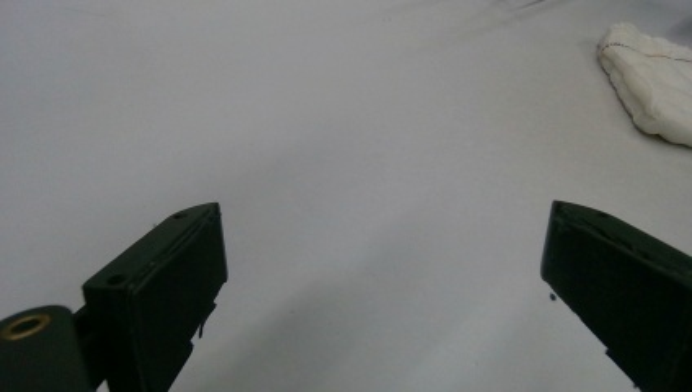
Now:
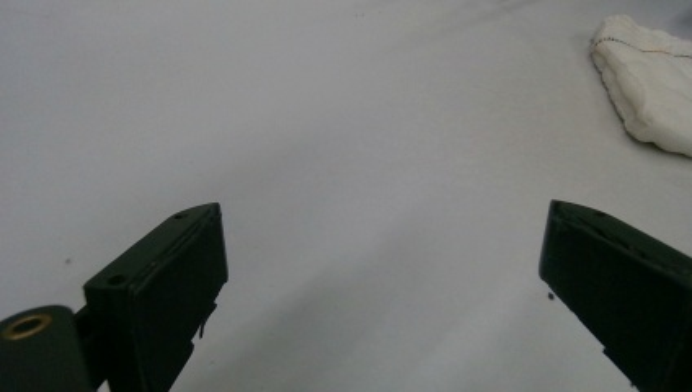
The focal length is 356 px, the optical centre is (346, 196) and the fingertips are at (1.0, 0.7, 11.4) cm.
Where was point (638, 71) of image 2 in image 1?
[644, 71]
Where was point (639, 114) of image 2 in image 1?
[647, 109]
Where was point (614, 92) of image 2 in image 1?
[622, 91]
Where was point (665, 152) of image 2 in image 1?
[670, 143]
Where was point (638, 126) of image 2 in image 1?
[647, 120]
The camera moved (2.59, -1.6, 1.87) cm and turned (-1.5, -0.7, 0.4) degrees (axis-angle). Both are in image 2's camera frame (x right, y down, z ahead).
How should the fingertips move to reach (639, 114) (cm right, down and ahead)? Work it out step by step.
Same point in image 1: (647, 109)
Lens distortion: small
Corrected for the turn = (647, 109) rotated by (1.5, 0.7, -0.4) degrees = (656, 96)
Parallax in y = 96 − 114 = -18 px
Pixels from centre = 96 − 196 = -100 px
Depth = (focal length × move down − pixels from centre × move ahead) / parallax = (356 × (-1.6) − (-100) × 1.87) / (-18) = (-569.6 − (-187)) / (-18) = -382.6 / (-18) = 21.3 cm
Right of the camera ≈ 17.8 cm
Down from the camera ≈ -5.0 cm
From the fingertips = (right, down, depth) − fingertips = (17.8, -5.0, 21.3) − (1.0, 0.7, 11.4) = (16.8, -5.7, 9.9) cm
Between the fingers? no
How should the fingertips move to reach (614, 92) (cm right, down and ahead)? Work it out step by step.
Same point in image 1: (622, 91)
Lens distortion: small
Corrected for the turn = (622, 91) rotated by (1.5, 0.7, -0.4) degrees = (631, 78)
Parallax in x = 631 − 614 = 17 px
Pixels from centre = 631 − 346 = 285 px
Depth = (focal length × move right − pixels from centre × move ahead) / parallax = (356 × 2.59 − 285 × 1.87) / 17 = (922.04 − 532.95) / 17 = 389.09 / 17 = 22.9 cm
Right of the camera ≈ 17.5 cm
Down from the camera ≈ -6.8 cm
From the fingertips = (right, down, depth) − fingertips = (17.5, -6.8, 22.9) − (1.0, 0.7, 11.4) = (16.5, -7.5, 11.5) cm
Between the fingers? no
